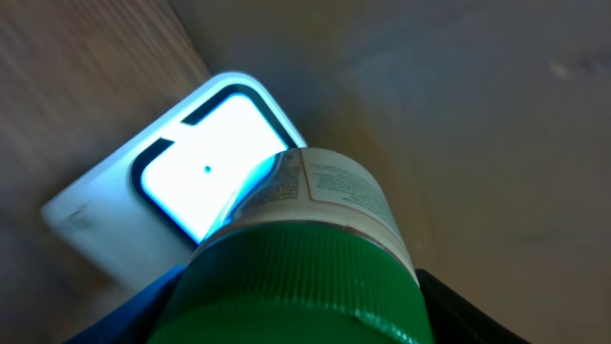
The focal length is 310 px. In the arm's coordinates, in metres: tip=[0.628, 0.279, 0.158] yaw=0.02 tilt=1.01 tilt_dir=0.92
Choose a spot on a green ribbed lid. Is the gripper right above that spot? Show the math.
Green ribbed lid: at (293, 282)
Going straight down, the gripper lands at: (302, 284)
Gap right in the picture ≈ -0.027 m
Gap up in the picture ≈ 0.003 m
Picture right, in the arm's axes = (cos(yaw), sin(yaw)) = (cos(0.02), sin(0.02)) = (1.000, 0.020)
Picture up, in the arm's axes = (-sin(yaw), cos(yaw)) = (-0.020, 1.000)
Move = gap right × picture right + gap up × picture up = -0.027 × (1.000, 0.020) + 0.003 × (-0.020, 1.000) = (-0.027, 0.002) m
Goal = tip + move = (0.628, 0.279) + (-0.027, 0.002) = (0.601, 0.281) m
Length of the move = √((-0.027)² + 0.002²) = 0.027 m
Lined up (within 0.02 m)? 0.027 ≥ 0.02, so no
